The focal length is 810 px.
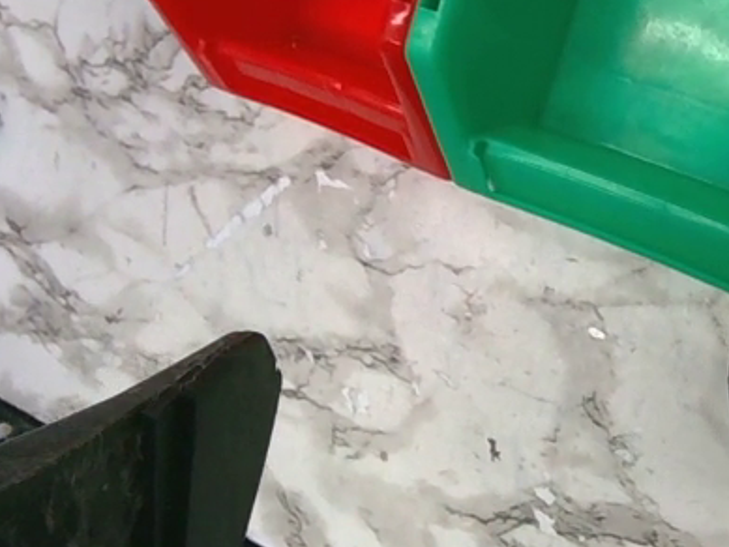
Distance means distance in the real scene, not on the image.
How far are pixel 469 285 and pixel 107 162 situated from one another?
211 millimetres

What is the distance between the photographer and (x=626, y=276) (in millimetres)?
272

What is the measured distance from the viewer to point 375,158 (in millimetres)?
332

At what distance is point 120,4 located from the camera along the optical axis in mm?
412

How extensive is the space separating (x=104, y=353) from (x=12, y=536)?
37.9 centimetres

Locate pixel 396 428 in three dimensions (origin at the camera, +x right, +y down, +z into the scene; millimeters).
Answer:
(15, 64, 341)

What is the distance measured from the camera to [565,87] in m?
0.28

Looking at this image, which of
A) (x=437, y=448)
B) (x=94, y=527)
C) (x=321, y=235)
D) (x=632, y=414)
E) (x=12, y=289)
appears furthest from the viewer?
(x=12, y=289)

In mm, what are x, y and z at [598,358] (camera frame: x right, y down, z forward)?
(84, 31, 282)

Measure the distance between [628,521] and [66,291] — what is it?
1.033 ft

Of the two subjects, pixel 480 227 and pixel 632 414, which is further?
pixel 480 227

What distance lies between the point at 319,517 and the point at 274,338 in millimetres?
82

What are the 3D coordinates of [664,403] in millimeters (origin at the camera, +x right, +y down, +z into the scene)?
(104, 46, 269)

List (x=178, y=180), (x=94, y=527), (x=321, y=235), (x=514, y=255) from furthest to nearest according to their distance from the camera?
(x=178, y=180) → (x=321, y=235) → (x=514, y=255) → (x=94, y=527)

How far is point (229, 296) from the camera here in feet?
1.28

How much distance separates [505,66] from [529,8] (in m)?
0.02

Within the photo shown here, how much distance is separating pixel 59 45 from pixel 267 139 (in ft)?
0.48

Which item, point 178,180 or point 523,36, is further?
point 178,180

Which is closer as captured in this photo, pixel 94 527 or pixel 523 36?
pixel 94 527

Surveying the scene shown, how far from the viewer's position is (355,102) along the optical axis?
278mm

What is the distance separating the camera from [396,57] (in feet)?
0.76

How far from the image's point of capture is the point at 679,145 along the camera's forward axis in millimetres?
254

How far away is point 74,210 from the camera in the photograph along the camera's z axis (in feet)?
1.48
